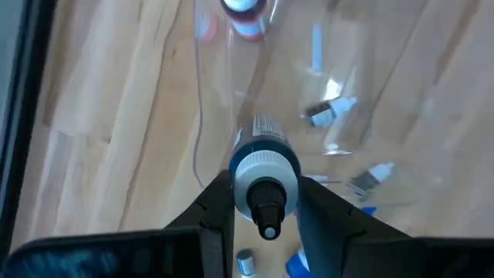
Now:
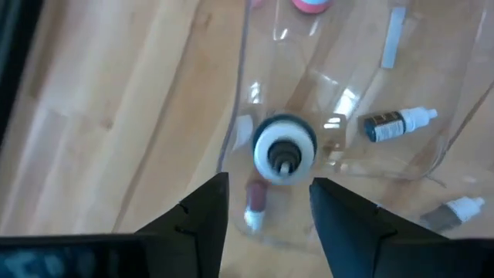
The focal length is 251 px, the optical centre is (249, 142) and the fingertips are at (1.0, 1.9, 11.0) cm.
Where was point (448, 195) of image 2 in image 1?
[371, 163]
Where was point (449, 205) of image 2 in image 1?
[370, 171]
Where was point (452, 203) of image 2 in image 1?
[372, 169]
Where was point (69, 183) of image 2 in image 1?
[81, 189]
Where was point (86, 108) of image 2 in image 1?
[88, 129]
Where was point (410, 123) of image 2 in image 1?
[337, 110]
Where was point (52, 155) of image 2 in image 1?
[66, 169]
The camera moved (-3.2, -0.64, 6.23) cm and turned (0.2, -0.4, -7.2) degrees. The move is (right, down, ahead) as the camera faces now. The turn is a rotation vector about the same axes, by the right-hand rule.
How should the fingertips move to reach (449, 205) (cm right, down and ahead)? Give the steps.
In image 1: (370, 171)
Lens distortion: small
With the camera's turn undone = (370, 171) rotated by (-0.2, 0.4, 7.2) degrees = (368, 187)
Disparity in x = 368 - 449 = -81 px
Pixels from centre = 368 - 249 = 119 px
Depth = (focal length · move right - pixels from centre · move ahead) / disparity = (251 · (-3.2) - 119 · 6.23) / (-81) = (-803.2 - 741.37) / (-81) = -1544.57 / (-81) = 19.1 cm
Right of the camera ≈ 15.5 cm
Down from the camera ≈ 4.9 cm
From the fingertips = (right, down, depth) - fingertips = (15.5, 4.9, 19.1) - (1.0, 1.9, 11.0) = (14.5, 3.0, 8.1) cm
Between the fingers? no
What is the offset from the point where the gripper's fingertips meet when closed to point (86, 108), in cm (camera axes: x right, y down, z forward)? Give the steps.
In image 1: (88, 129)
Lens distortion: small
With the camera's turn undone = (88, 129) rotated by (-0.2, 0.4, 7.2) degrees = (93, 110)
Disparity in x = 93 - 86 = 7 px, too small to triangulate
Estimated depth ≈ 23.0 cm
Right of the camera ≈ -15.1 cm
Down from the camera ≈ -3.1 cm
From the fingertips = (right, down, depth) - fingertips = (-15.1, -3.1, 23.0) - (1.0, 1.9, 11.0) = (-16.1, -5.0, 12.0) cm
Between the fingers? no
